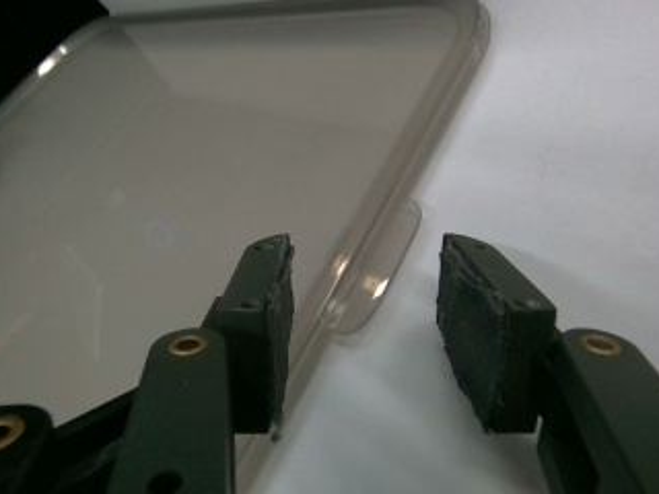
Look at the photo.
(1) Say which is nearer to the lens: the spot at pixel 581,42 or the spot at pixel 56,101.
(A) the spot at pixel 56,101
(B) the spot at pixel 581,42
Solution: (B) the spot at pixel 581,42
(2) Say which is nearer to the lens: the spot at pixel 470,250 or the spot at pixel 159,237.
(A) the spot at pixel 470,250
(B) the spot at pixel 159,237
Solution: (A) the spot at pixel 470,250
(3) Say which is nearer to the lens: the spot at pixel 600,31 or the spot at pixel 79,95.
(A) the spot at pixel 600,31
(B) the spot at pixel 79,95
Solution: (A) the spot at pixel 600,31
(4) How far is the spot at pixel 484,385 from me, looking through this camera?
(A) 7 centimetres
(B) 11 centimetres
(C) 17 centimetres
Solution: (A) 7 centimetres
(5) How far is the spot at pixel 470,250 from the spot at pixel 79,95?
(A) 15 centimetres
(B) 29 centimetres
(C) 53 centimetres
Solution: (B) 29 centimetres
